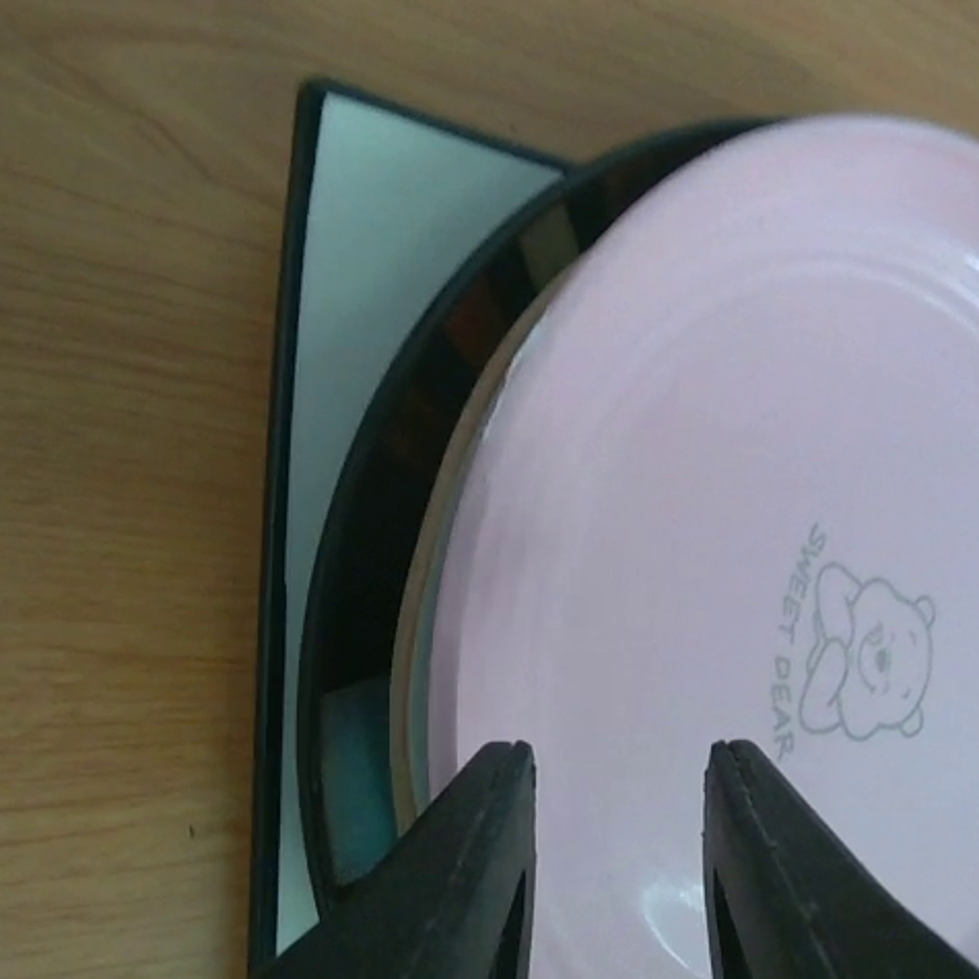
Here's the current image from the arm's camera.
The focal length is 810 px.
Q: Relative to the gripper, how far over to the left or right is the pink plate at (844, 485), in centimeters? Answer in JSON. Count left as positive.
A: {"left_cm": -4.6}
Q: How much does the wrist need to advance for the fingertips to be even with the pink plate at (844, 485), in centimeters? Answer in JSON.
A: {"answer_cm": 7.8}
